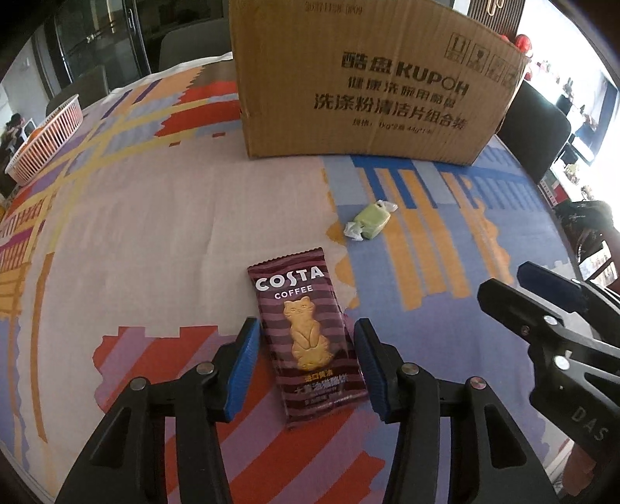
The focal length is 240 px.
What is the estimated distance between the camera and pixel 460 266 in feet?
0.49

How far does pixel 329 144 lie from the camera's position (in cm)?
17.7

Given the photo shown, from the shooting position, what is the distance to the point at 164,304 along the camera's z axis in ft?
0.42

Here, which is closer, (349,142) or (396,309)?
(396,309)

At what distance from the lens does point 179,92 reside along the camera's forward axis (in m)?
0.27

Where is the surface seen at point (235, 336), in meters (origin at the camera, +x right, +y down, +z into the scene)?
(-0.040, 0.040, 0.124)

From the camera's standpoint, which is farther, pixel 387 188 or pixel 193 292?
pixel 387 188

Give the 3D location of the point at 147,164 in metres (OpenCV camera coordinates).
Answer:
(-0.163, -0.101, 0.187)

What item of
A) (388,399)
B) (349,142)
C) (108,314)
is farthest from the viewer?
(349,142)

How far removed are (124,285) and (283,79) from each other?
0.18 metres

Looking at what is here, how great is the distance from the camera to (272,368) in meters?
0.12

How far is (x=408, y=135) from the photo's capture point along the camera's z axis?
0.17m

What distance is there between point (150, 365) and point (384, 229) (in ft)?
0.58

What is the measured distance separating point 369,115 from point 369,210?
77 millimetres

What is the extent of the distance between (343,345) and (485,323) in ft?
0.35

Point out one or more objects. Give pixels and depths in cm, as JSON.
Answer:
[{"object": "tablecloth", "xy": [154, 216], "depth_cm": 15.8}, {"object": "Costa biscuit packet", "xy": [307, 341], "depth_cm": 11.5}]

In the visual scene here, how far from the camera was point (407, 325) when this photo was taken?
0.13 m

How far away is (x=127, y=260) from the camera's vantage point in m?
0.14
